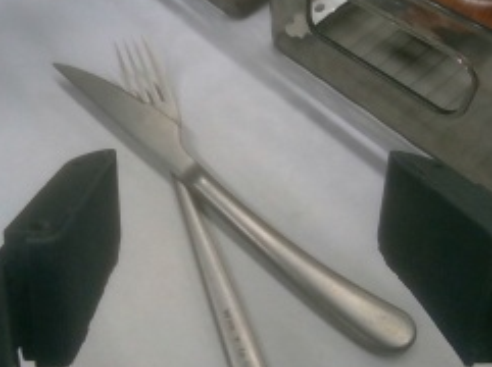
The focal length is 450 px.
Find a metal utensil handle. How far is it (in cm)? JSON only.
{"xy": [368, 319], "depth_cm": 16.8}
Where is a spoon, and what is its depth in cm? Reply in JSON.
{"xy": [484, 1], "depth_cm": 23.0}
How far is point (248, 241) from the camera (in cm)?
19.5
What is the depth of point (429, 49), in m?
0.242
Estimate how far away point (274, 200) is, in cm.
20.6
